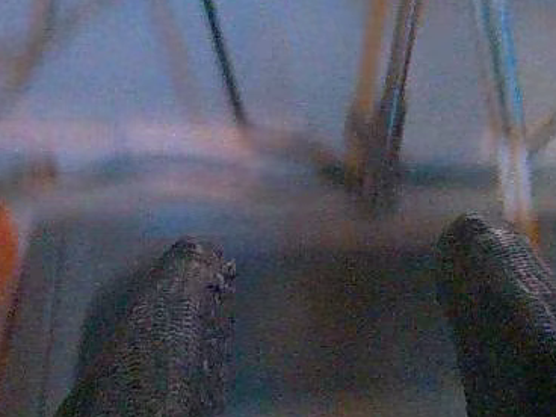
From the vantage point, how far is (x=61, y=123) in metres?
0.47

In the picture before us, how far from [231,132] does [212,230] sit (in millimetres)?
88

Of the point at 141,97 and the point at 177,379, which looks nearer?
the point at 177,379

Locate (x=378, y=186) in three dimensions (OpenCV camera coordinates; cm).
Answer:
(8.1, -1.7, 49.1)

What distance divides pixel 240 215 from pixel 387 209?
5.22 inches

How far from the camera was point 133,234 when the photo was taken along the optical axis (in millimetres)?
451

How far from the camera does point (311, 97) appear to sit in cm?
51.4

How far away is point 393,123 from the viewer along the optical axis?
1.570 ft

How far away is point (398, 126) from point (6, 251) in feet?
0.98

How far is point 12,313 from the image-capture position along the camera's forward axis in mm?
343

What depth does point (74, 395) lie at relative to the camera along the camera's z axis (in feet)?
0.21

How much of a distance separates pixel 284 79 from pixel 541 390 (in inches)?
17.86

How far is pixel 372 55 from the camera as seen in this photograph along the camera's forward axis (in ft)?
1.62

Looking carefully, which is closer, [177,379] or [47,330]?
[177,379]

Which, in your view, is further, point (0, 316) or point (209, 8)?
point (209, 8)

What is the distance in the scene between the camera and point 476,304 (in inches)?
3.36

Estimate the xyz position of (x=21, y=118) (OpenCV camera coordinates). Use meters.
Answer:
(-0.193, -0.067, 0.460)

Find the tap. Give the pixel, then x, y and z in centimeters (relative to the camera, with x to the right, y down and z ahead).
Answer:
(398,40), at (9.1, -12.7, 46.1)
